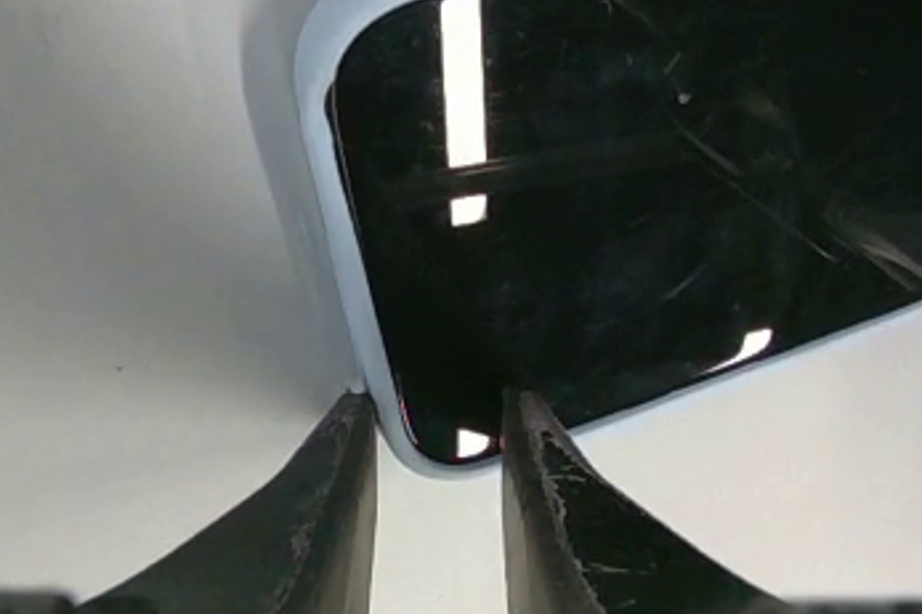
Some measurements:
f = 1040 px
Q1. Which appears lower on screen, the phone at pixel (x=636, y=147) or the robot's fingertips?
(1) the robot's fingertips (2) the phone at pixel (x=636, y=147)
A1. (1)

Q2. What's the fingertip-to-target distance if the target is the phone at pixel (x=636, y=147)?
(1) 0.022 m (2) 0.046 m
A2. (2)

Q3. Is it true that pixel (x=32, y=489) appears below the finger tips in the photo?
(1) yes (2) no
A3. (1)

